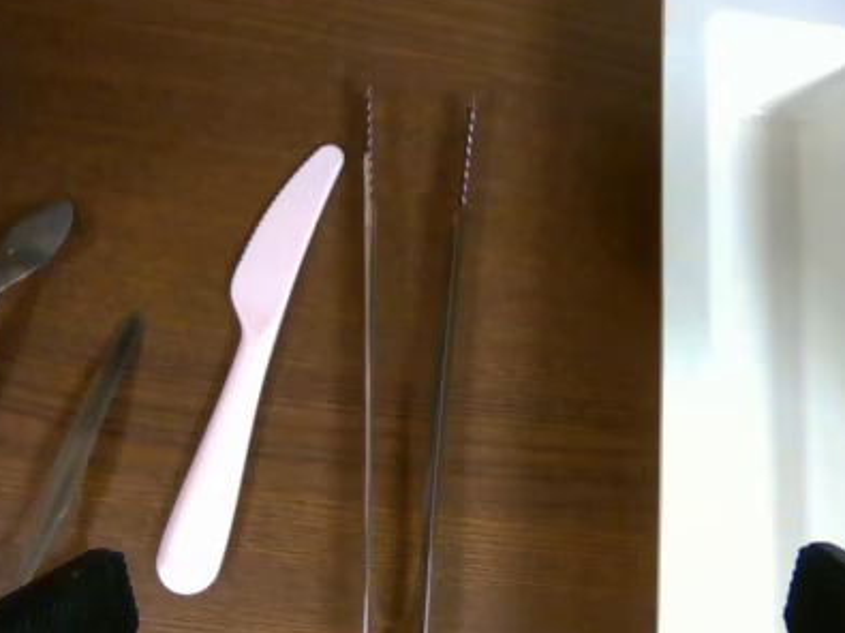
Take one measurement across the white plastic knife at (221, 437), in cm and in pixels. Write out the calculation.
True span ≈ 16.4 cm
Opposite edges: (175, 590), (306, 160)
Span in the image = √((306 - 175)² + (590 - 160)²) = 450 px
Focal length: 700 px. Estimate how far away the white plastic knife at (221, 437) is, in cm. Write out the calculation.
Distance = focal length × true span / span in the image = 700 × 16.4 / 450 = 25.5 cm
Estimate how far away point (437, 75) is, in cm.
28.7
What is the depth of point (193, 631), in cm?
23.9
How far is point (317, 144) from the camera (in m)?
0.28
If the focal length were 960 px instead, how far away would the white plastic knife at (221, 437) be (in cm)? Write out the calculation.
Distance = focal length × true span / span in the image = 960 × 16.4 / 450 = 35.0 cm
